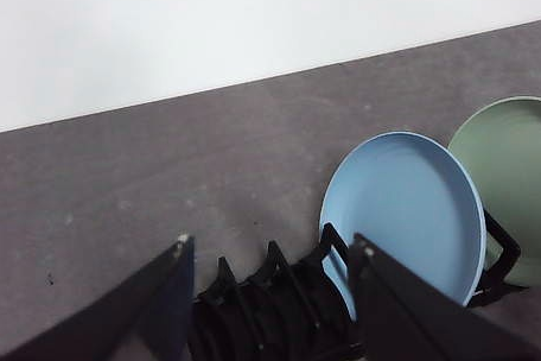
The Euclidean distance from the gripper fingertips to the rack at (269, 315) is 434 millimeters.
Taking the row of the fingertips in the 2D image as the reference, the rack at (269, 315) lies below it.
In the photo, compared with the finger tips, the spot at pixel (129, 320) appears lower.
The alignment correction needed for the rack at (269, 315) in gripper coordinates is 3 millimeters to the left and 279 millimeters down.
